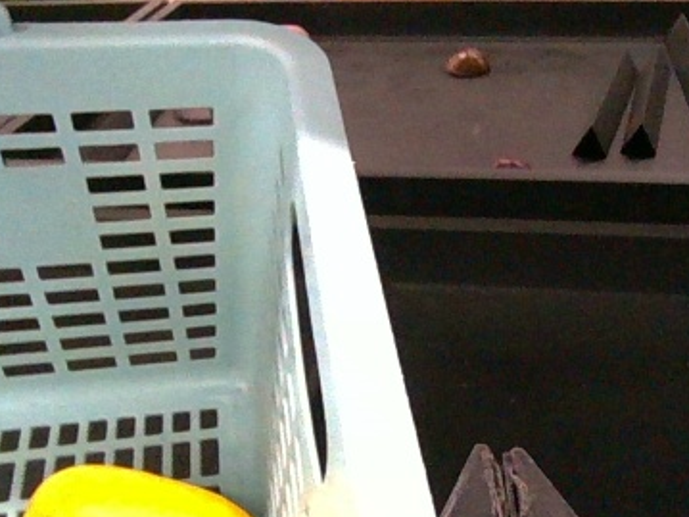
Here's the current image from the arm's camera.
How far is the spot at column 357, row 271 from where the picture was taken?
A. 215 millimeters
B. 101 millimeters
A.
depth from camera for the spot at column 58, row 214
A. 348 millimeters
B. 504 millimeters
A.
What is the depth value of the spot at column 296, row 68?
A. 145 millimeters
B. 294 millimeters
C. 598 millimeters
B.
